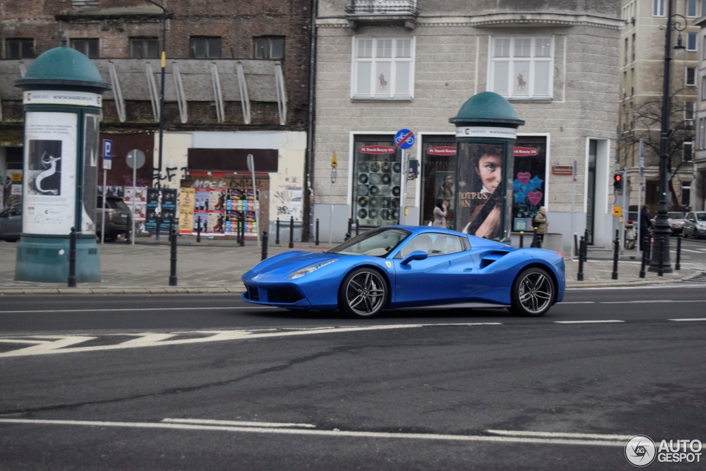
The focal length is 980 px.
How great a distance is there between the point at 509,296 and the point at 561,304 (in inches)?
105

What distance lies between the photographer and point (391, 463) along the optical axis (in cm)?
543

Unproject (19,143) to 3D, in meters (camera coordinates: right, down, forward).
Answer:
(-13.20, -3.62, 38.75)

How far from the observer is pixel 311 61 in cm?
3662

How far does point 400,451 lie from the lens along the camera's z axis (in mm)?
5691

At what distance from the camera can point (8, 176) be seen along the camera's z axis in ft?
130

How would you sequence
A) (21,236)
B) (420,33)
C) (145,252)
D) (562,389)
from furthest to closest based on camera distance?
1. (420,33)
2. (145,252)
3. (21,236)
4. (562,389)

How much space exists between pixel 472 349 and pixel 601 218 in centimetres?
2744

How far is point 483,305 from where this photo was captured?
13.1 metres

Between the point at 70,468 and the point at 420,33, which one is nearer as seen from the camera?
the point at 70,468

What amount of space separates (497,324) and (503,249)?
1.51 m

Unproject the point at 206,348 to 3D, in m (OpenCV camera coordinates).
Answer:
(-1.41, 1.09, 9.45)

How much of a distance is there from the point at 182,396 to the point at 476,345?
3885 millimetres

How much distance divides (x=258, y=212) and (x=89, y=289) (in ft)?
68.6

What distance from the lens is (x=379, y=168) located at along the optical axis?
36469 millimetres

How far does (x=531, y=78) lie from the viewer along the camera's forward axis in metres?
35.1

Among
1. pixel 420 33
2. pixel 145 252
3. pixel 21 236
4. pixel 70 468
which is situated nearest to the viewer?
pixel 70 468

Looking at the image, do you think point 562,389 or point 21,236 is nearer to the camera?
point 562,389

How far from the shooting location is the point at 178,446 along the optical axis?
5715 millimetres

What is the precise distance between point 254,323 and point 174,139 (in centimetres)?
2705

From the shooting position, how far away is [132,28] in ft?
126

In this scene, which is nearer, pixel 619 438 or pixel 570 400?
pixel 619 438

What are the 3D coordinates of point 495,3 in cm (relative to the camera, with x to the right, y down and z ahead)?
(505, -826, 3488)
